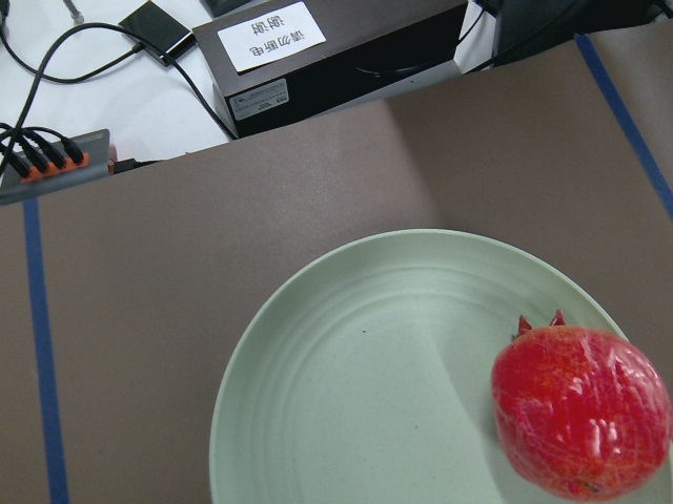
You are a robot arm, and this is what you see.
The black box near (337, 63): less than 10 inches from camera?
No
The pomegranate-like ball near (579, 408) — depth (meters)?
~0.20 meters
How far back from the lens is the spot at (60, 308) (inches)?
~12 inches
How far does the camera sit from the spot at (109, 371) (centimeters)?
~28 centimeters
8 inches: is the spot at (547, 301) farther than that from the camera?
Yes
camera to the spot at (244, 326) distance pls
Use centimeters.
~29 centimeters
